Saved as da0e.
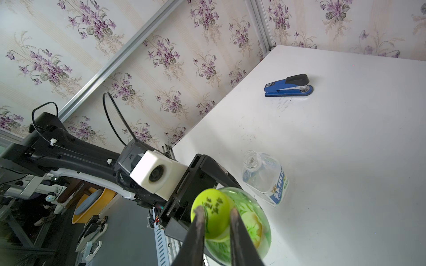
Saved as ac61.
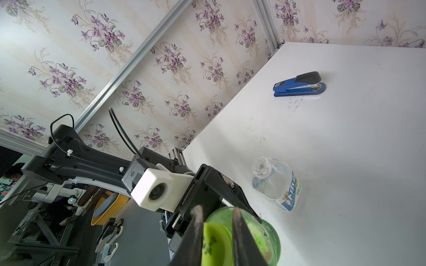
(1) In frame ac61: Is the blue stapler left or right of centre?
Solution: right
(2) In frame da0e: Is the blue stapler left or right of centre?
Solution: right
